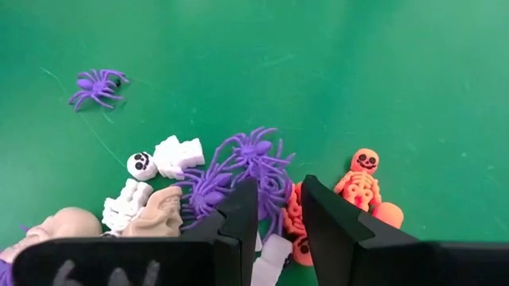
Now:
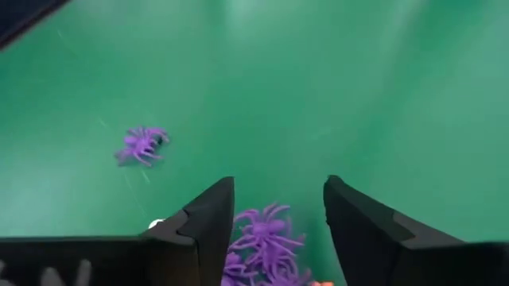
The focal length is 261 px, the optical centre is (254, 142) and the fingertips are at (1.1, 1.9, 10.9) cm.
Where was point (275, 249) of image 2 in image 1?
[262, 168]
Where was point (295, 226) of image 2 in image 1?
[281, 146]
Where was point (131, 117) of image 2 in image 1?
[81, 61]
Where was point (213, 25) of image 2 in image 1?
out of view
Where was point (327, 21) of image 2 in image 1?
out of view
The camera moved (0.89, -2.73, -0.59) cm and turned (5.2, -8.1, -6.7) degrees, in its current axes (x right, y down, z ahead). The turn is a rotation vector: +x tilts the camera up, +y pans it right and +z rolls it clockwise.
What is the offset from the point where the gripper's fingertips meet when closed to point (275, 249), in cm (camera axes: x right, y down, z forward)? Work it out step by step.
Match in image 1: (262, 168)
Lens distortion: small
Without the rotation = (262, 168) rotated by (-5.2, 8.1, 6.7) degrees = (295, 196)
Shift in y = 196 - 249 = -53 px
Pixels from centre = 196 - 142 = 54 px
Depth = (focal length × move down - pixels from centre × move ahead) / shift = (261 × (-2.73) - 54 × (-0.59)) / (-53) = (-712.53 - (-31.86)) / (-53) = -680.67 / (-53) = 12.8 cm
Right of the camera = (x - centre x) × depth / focal length = (275 - 254) × 12.8 / 261 = 1.0 cm
Down from the camera = (y - centre y) × depth / focal length = (249 - 142) × 12.8 / 261 = 5.2 cm
Offset = (right, down, depth) - fingertips = (1.0, 5.2, 12.8) - (1.1, 1.9, 10.9) = (-0.1, 3.3, 1.9) cm
Would closing now pinch that exact spot? no
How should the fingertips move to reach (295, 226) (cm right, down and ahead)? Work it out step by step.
Match in image 1: (281, 146)
Lens distortion: small
Without the rotation = (281, 146) rotated by (-5.2, 8.1, 6.7) degrees = (317, 176)
Shift in y = 176 - 226 = -50 px
Pixels from centre = 176 - 142 = 34 px
Depth = (focal length × move down - pixels from centre × move ahead) / shift = (261 × (-2.73) - 34 × (-0.59)) / (-50) = (-712.53 - (-20.06)) / (-50) = -692.47 / (-50) = 13.8 cm
Right of the camera = (x - centre x) × depth / focal length = (295 - 254) × 13.8 / 261 = 2.2 cm
Down from the camera = (y - centre y) × depth / focal length = (226 - 142) × 13.8 / 261 = 4.4 cm
Offset = (right, down, depth) - fingertips = (2.2, 4.4, 13.8) - (1.1, 1.9, 10.9) = (1.1, 2.5, 2.9) cm
Would closing now pinch that exact spot? no
